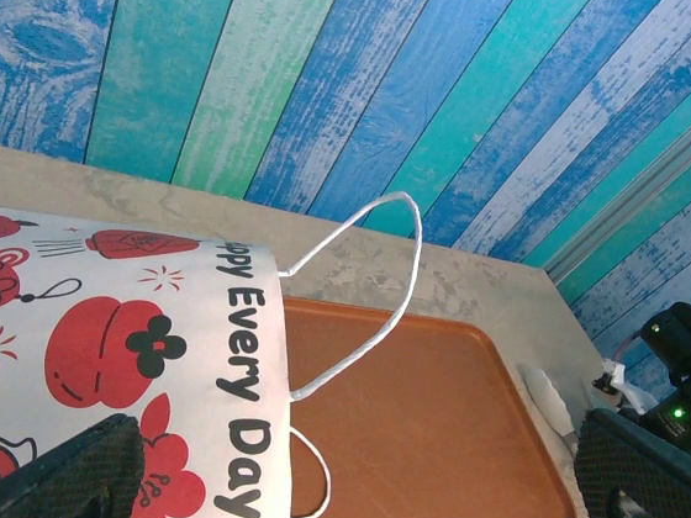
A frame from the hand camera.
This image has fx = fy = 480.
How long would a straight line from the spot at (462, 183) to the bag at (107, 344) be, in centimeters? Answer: Just about 61.3 cm.
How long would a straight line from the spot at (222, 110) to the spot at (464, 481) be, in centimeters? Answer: Just about 47.4 cm.
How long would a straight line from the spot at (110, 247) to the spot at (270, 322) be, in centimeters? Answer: Just about 10.0 cm.
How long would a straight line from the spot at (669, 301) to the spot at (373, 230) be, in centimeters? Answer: Just about 51.3 cm.
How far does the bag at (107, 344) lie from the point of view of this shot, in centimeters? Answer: The depth is 21.7 cm.
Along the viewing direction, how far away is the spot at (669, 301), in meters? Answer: The spot at (669, 301) sits about 0.785 m away.
